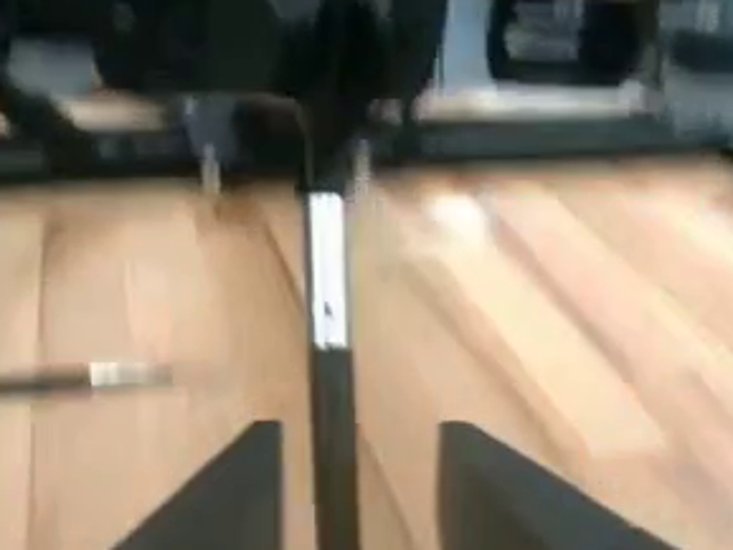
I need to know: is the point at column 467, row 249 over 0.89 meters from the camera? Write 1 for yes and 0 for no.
0

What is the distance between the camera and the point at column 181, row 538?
0.069 meters

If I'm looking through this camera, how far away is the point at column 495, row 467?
0.090 meters

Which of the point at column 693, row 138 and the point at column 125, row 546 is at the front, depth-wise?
the point at column 125, row 546

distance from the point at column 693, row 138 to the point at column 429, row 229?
0.281 meters

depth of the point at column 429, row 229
0.529 meters

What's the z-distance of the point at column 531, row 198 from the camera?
0.588 meters

